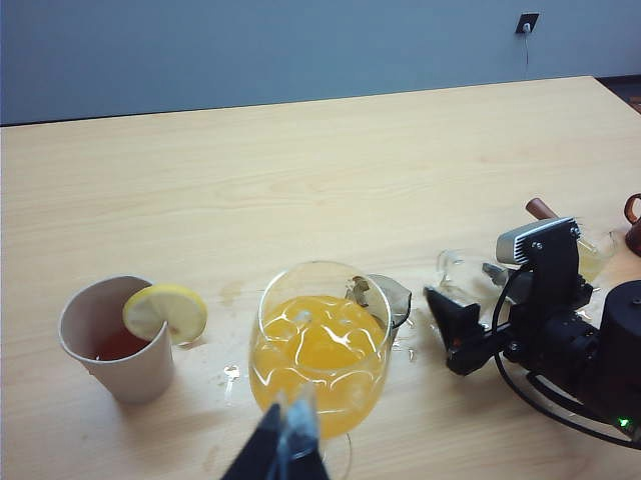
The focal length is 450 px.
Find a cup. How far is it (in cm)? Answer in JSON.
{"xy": [463, 273], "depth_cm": 50.6}
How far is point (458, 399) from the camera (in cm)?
40.6
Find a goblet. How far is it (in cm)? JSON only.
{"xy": [321, 345], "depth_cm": 24.1}
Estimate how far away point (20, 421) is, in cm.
36.5
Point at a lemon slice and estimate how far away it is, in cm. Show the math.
Position in the image: (165, 313)
Endpoints: (124, 306), (206, 319)
Size in pixels = √((206 − 124)² + (319 − 306)²) = 83 px
Real size ≈ 5.7 cm
Distance = focal length × real size ÷ size in pixels = 450 × 5.7 ÷ 83 = 30.9 cm
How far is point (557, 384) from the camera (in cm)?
36.1
